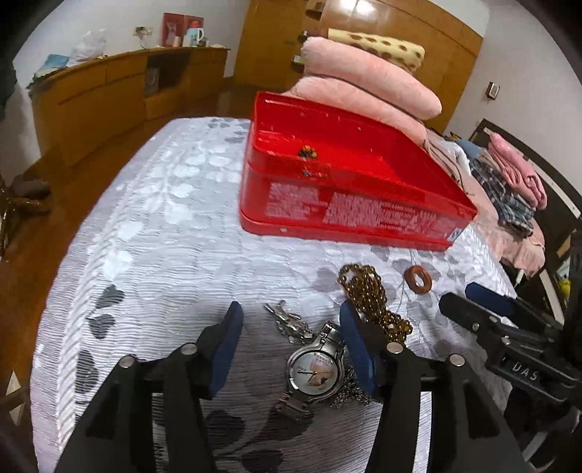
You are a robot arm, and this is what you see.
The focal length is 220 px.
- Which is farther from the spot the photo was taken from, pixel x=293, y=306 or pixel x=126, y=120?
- I think pixel x=126, y=120.
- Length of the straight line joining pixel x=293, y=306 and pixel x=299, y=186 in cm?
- ~7.7cm
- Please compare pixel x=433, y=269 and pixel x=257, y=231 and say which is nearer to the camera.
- Pixel x=257, y=231, by the look of it.
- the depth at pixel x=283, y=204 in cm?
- 15.2cm, roughly.
